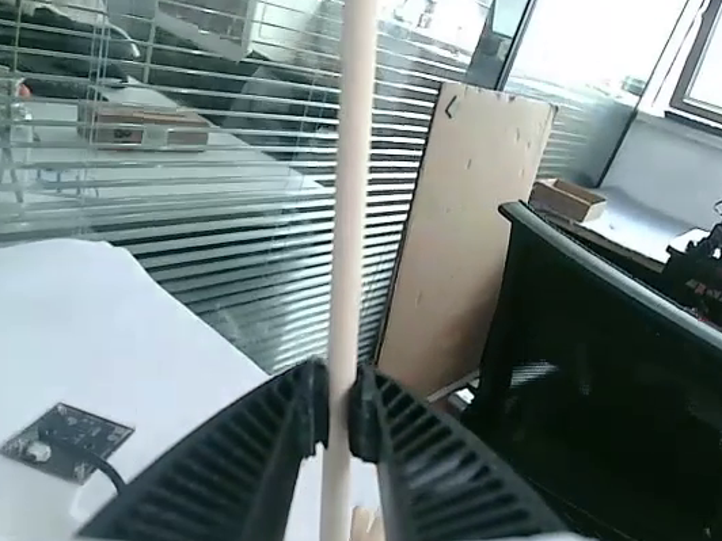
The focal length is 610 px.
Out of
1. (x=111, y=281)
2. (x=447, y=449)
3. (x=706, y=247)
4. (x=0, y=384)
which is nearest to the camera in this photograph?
(x=447, y=449)

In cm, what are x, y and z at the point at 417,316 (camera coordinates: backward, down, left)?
(-125.2, 9.5, -11.6)

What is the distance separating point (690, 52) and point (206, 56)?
1.74 meters

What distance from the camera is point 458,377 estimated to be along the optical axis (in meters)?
1.47

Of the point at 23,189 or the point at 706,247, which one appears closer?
the point at 23,189

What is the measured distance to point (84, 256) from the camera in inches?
25.54

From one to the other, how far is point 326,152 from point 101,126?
0.37m

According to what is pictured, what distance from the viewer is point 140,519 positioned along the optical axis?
85 millimetres

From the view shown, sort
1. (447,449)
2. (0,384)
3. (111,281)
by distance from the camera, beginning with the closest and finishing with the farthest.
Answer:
(447,449) → (0,384) → (111,281)

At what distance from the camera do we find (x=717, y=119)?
6.106 feet

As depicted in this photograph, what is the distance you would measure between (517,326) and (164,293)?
0.38m

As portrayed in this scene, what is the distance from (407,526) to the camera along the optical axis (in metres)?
0.09

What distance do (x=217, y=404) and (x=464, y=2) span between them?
880mm

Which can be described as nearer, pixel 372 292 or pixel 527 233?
pixel 527 233

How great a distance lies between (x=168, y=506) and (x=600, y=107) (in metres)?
1.85

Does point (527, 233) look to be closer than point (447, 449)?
No

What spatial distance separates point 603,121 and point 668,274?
2.656ft

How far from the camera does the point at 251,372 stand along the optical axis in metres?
0.55

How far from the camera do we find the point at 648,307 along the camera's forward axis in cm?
48.0

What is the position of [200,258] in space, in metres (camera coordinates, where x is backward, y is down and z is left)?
(-0.902, -0.018, 0.237)

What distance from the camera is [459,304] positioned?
135.5 centimetres

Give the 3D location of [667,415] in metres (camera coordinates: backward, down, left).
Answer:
(-0.539, 0.128, -0.270)

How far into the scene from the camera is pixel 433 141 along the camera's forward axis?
43.10 inches
